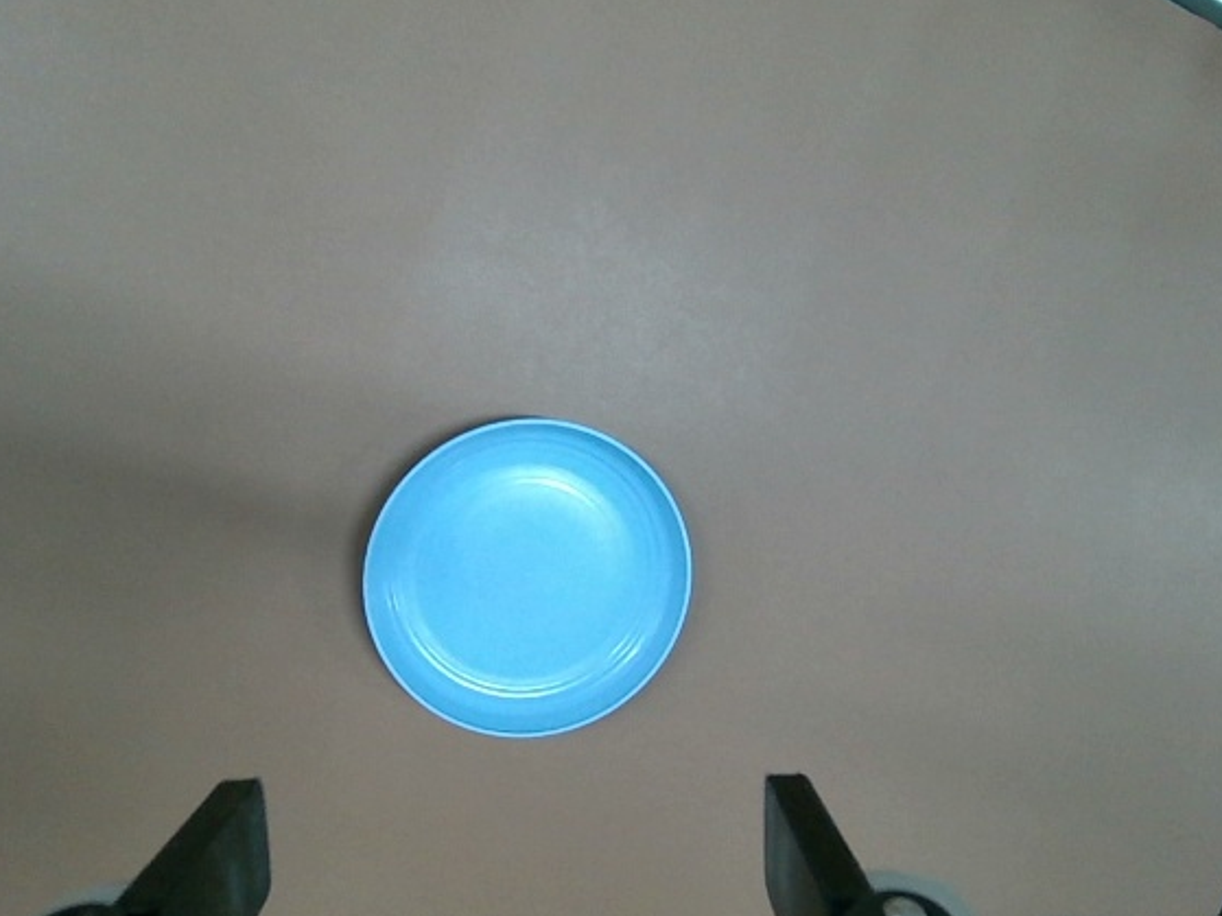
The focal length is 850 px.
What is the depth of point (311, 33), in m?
0.456
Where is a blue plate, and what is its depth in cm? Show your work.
Location: (527, 562)
Edges: (363, 578), (689, 578)
Size in the image = 689 - 363 = 326 px
Actual size ~ 19.6 cm
Depth = focal length * actual size / size in the image = 850 * 19.6 / 326 = 51.1 cm
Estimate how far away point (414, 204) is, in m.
0.481
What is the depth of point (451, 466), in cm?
49.4
